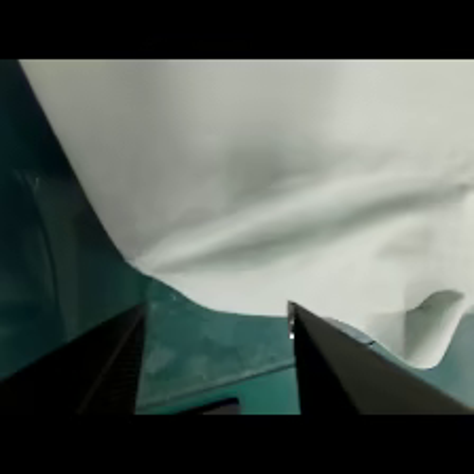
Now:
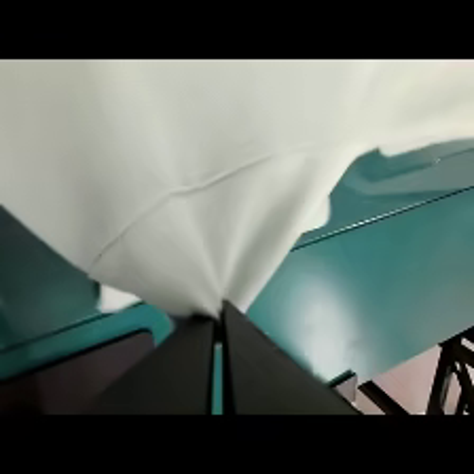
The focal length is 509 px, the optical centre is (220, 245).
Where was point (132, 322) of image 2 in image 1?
[224, 394]
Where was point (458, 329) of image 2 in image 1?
out of view
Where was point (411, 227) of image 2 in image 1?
out of view
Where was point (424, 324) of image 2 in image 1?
out of view
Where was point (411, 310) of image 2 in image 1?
out of view
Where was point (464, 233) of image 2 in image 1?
out of view
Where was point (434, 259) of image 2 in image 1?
out of view
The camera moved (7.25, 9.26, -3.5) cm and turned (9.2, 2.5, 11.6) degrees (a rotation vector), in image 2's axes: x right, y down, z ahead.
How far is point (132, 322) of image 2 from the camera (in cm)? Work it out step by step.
Match in image 1: (224, 394)
Lens distortion: small
Without the rotation = (224, 394) rotated by (-9.2, -2.5, -11.6) degrees = (242, 485)
Disparity in y = 485 - 322 = 163 px
Pixels from centre = 485 - 245 = 240 px
Depth = (focal length × move down - pixels from centre × move ahead) / disparity = (509 × 9.26 - 240 × (-3.5)) / 163 = (4713.34 - (-840)) / 163 = 5553.34 / 163 = 34.1 cm
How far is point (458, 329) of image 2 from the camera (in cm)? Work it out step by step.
Match in image 1: out of view, so can't triangulate
Depth by eye ≈ 54.7 cm
